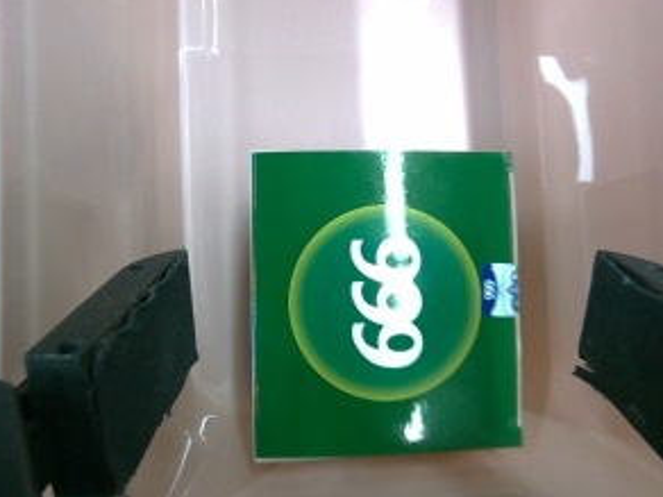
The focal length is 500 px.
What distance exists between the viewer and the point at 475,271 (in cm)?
13.6

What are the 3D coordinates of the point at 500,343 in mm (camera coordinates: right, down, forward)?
(47, 26, 135)

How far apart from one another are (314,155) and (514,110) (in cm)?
12.5

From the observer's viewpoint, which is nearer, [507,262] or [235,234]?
[507,262]

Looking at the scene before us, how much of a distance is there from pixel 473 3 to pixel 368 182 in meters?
0.138

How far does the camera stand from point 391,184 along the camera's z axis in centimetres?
13.6

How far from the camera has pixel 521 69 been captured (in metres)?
0.218

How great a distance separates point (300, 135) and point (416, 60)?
0.062 meters

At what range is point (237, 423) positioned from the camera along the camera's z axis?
20.8cm

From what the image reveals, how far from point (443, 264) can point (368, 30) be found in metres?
0.131

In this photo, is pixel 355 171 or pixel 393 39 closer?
pixel 355 171

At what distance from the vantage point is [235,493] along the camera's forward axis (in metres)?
0.206

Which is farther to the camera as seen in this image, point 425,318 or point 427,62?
point 427,62

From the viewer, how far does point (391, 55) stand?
0.218 m

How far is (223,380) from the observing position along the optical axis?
209mm

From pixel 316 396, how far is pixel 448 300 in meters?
0.044

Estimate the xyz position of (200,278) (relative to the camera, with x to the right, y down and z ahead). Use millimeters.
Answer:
(-55, 12, 210)

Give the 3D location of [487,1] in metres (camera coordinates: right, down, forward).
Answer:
(0.071, -0.113, 0.221)

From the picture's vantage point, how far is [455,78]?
8.61 inches

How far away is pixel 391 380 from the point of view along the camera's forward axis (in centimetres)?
13.3

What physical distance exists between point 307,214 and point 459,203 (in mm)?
43
